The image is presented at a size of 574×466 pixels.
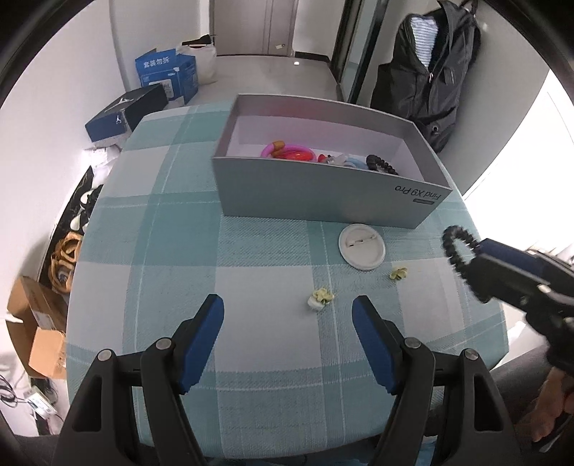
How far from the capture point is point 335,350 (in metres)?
0.137

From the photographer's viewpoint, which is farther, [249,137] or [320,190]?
[249,137]

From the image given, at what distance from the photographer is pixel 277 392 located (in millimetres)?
120

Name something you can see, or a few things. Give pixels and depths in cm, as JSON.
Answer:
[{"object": "trinkets", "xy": [298, 154], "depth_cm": 19.7}]

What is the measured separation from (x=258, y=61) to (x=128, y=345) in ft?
7.301

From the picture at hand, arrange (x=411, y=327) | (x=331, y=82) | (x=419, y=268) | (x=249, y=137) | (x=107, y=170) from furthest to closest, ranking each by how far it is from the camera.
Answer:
(x=331, y=82), (x=107, y=170), (x=249, y=137), (x=419, y=268), (x=411, y=327)

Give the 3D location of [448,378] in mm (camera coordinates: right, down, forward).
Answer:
(60, 50, 54)

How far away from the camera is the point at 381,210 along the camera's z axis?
0.166 meters

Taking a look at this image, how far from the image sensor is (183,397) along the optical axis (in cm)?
10.9

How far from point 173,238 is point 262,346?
0.349 ft

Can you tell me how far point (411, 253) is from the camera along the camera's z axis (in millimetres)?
179

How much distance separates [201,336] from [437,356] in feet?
0.321

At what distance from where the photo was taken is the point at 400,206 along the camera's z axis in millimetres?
160

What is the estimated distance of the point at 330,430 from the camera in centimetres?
10.8

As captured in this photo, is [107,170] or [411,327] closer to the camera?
[411,327]

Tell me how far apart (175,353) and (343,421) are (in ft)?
0.400

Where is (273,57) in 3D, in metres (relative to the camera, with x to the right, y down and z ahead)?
(-0.127, -1.839, 1.599)

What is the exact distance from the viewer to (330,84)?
132.5 cm
